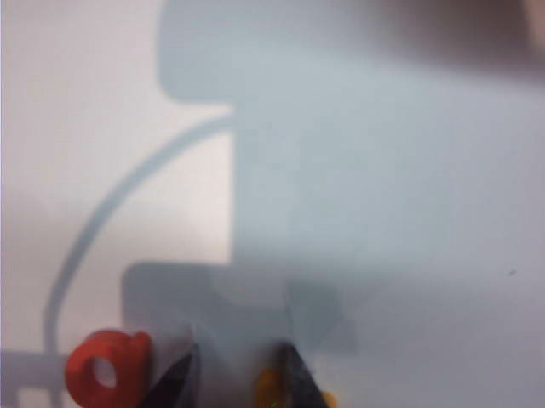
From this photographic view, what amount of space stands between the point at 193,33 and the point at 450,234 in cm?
7.8

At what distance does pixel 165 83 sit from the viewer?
0.094 m

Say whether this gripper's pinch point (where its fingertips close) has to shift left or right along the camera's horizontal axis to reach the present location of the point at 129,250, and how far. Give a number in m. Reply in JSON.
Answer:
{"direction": "left", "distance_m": 0.030}

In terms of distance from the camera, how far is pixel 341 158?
0.093 metres

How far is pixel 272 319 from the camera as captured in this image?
0.337ft

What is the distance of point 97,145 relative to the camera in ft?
0.321

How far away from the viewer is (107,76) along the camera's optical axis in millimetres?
94

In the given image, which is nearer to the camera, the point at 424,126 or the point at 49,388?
the point at 424,126

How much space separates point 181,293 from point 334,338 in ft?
0.138

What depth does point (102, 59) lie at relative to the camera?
0.094m

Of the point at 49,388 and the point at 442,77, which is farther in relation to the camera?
the point at 49,388

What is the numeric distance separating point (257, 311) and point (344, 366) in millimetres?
27

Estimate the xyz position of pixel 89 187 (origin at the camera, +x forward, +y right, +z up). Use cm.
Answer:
(10.0, -4.8, 0.4)

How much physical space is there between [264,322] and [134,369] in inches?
1.41

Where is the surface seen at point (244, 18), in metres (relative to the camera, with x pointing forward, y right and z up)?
(0.089, -0.007, 0.042)

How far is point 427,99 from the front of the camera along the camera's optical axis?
0.089 meters

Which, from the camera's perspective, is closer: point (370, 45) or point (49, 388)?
point (370, 45)

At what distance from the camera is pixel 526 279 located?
9.5 cm

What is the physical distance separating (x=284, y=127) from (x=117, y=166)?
44 millimetres

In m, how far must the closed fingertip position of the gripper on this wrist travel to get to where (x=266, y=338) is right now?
0.010

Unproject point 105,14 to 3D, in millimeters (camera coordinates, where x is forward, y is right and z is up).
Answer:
(92, -41, 44)

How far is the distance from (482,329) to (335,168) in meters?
0.055

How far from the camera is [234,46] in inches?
3.57

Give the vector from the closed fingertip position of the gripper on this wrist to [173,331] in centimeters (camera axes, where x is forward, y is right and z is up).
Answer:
(1.0, -1.9, 0.2)
